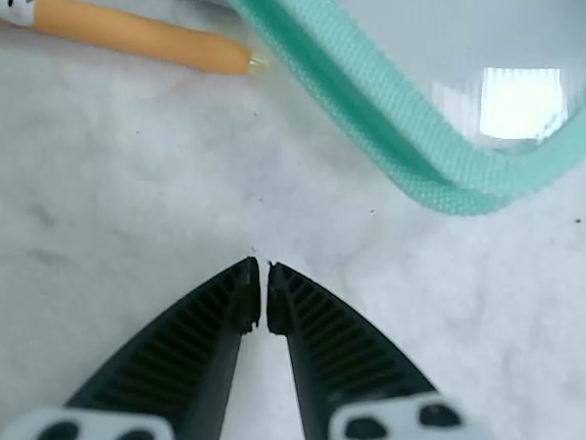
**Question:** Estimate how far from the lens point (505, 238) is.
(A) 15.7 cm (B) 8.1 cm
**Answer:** (A)

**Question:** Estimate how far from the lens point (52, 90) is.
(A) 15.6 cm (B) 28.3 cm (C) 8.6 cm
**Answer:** (A)

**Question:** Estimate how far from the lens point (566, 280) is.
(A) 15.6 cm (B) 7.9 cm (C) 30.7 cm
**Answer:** (A)

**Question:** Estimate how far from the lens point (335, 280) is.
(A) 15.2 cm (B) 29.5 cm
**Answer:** (A)

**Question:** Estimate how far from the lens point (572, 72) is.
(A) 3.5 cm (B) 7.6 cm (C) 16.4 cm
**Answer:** (C)

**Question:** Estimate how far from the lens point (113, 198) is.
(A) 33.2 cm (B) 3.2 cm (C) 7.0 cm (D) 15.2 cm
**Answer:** (D)

